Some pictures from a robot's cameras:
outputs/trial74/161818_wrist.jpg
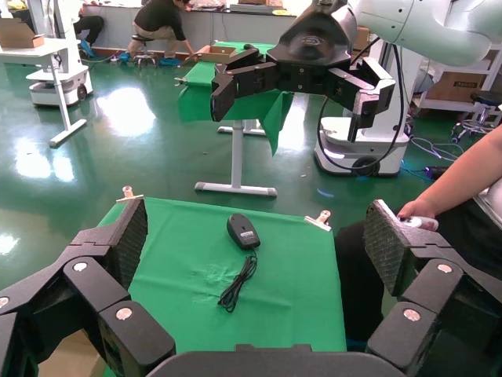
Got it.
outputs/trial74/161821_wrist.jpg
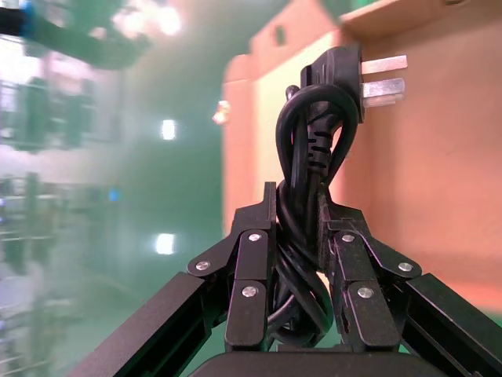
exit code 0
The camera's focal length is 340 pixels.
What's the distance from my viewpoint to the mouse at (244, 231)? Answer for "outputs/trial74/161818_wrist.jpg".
2.7 feet
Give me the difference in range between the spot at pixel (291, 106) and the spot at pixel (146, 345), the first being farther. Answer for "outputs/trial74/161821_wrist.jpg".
0.2 feet
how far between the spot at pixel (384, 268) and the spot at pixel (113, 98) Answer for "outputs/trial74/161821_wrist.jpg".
2.5 feet
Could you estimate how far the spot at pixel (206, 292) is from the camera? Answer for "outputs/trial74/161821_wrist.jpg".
0.3 feet
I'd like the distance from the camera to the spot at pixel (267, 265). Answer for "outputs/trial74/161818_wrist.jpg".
2.5 feet
